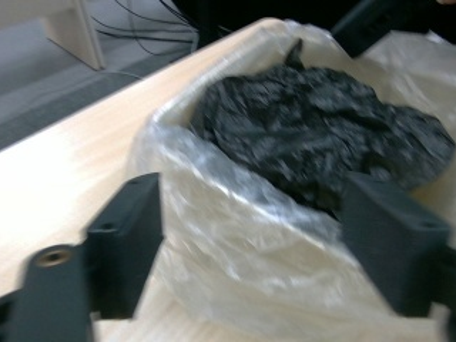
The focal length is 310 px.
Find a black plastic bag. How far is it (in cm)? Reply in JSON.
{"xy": [294, 118], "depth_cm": 16.4}
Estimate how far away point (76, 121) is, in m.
0.380
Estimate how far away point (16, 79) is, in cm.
156.7
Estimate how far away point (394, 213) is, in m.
0.073
